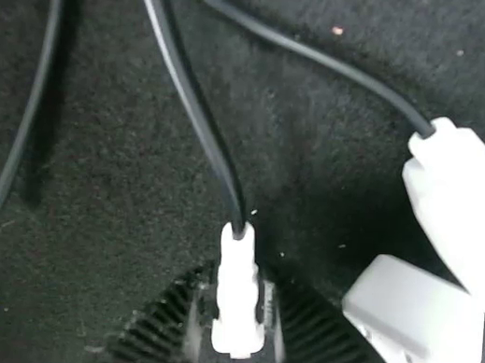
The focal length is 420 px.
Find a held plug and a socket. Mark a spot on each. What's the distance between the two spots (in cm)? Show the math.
Held plug: pixel (237, 271), depth ≈ 10.9 cm
Socket: pixel (477, 243), depth ≈ 8.8 cm
Gap in the image plane ≈ 5.1 cm
Depth gap = 10.9 − 8.8 = 2.1 cm
Straight-line distance = √(gap in the image plane² + depth gap²) = √(5.1² + 2.1²) = 5.5 cm
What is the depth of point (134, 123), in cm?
10.3
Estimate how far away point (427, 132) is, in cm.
9.1
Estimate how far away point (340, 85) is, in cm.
9.6
